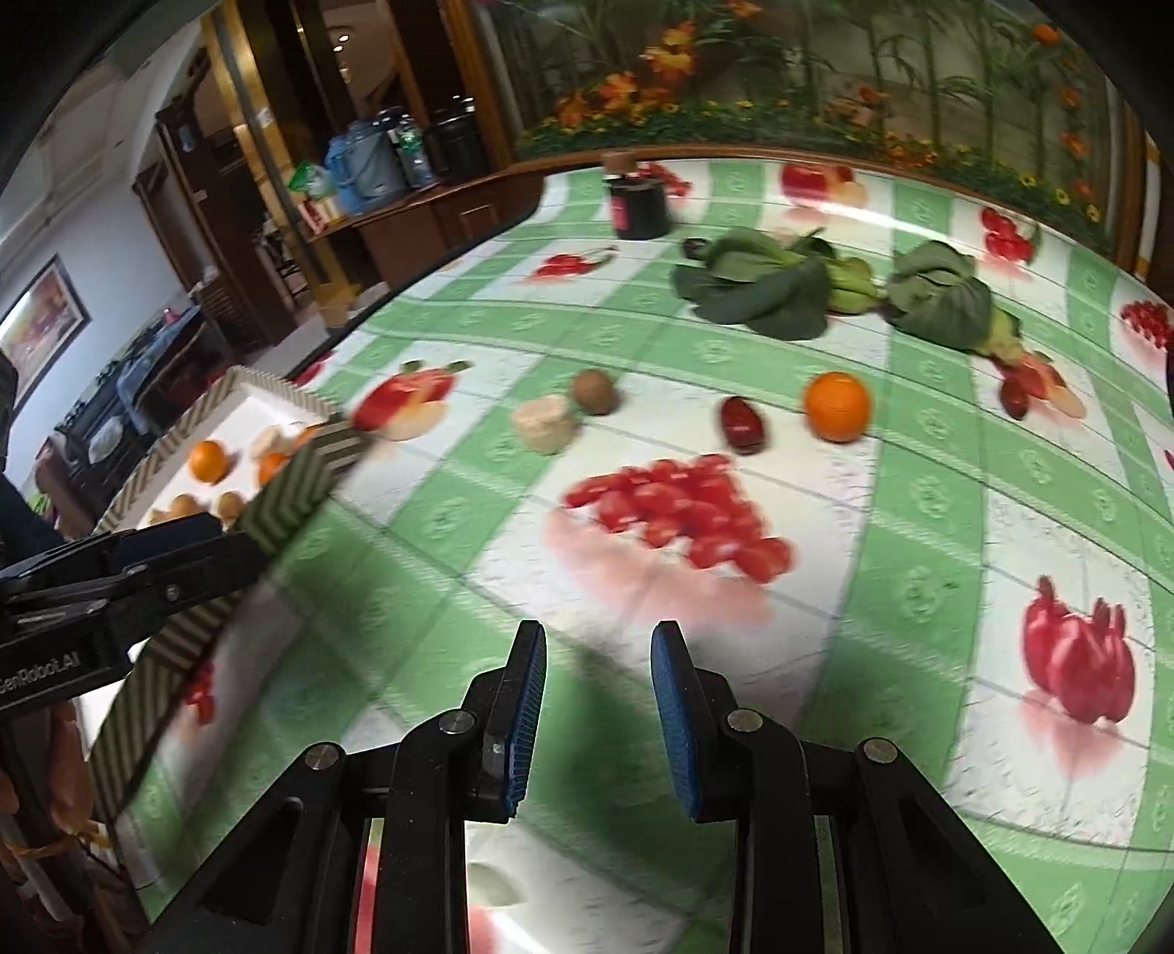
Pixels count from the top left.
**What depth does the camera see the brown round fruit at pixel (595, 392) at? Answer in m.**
0.209 m

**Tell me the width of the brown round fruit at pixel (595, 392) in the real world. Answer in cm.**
2.6 cm

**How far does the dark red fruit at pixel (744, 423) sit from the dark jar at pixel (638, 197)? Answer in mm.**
301 mm

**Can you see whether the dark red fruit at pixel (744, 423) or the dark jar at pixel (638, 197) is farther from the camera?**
The dark jar

